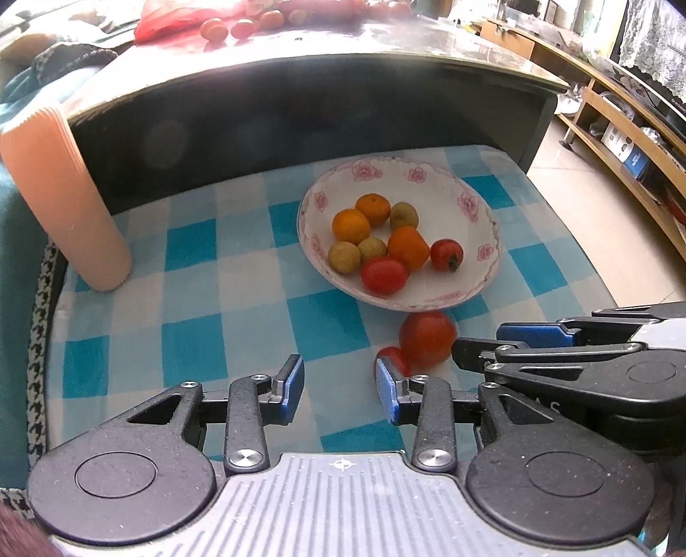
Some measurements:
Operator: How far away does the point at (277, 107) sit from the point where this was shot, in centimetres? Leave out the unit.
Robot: 27.4
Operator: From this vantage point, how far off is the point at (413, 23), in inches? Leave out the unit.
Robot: 16.3
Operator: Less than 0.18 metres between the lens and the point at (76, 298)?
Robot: nope
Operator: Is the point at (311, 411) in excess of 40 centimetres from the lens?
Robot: nope
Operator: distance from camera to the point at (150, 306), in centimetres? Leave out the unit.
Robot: 25.3
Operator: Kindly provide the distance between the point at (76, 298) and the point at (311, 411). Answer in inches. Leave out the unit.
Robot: 10.4
